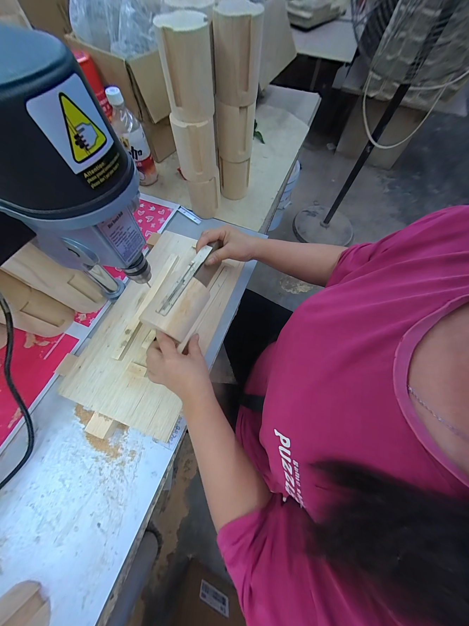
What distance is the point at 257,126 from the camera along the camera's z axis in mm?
668

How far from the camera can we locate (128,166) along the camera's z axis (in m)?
0.15

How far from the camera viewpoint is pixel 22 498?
0.30m

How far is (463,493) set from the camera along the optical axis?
9.8 cm

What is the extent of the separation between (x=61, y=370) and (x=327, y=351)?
17.07 inches

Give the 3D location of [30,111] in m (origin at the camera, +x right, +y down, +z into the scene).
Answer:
(-0.101, -0.100, 0.099)

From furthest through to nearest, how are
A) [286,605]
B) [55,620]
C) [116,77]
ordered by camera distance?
[116,77] > [55,620] > [286,605]

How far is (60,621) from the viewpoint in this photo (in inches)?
10.07

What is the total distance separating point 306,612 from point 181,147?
24.02 inches

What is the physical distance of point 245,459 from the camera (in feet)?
0.83

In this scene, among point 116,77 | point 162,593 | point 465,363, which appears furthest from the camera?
point 162,593

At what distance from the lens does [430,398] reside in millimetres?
128

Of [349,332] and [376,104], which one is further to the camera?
[376,104]

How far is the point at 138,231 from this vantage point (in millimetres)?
217

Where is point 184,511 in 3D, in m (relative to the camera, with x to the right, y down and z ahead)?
(-0.208, 0.828, 0.828)

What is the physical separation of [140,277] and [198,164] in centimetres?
30.0

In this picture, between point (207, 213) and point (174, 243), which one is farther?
point (207, 213)

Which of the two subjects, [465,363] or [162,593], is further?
[162,593]

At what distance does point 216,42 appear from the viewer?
312mm

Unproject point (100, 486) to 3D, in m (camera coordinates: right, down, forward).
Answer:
(-0.211, 0.273, 0.312)

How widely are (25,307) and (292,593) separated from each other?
48.6cm

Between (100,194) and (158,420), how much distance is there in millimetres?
317

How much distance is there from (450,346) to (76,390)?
47.1 centimetres
